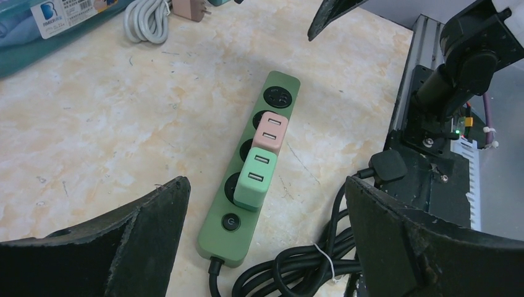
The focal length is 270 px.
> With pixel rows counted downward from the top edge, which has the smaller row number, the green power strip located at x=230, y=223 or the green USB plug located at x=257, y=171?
The green USB plug
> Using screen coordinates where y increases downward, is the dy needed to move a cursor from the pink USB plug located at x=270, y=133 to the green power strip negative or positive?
Positive
